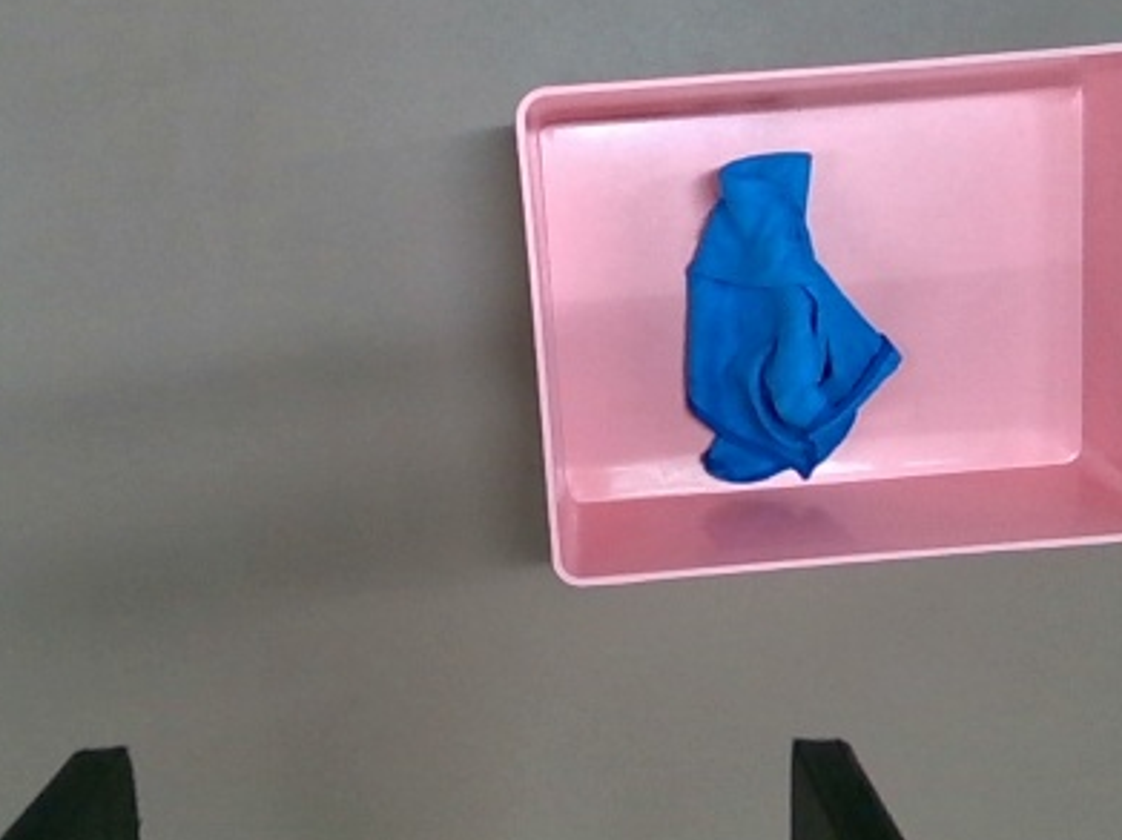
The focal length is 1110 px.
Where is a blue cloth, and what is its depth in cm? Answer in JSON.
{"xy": [776, 356], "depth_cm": 59.0}
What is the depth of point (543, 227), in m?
0.616
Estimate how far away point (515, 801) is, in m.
0.681
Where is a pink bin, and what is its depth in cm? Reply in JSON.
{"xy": [575, 385], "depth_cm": 63.5}
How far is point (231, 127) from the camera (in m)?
0.604
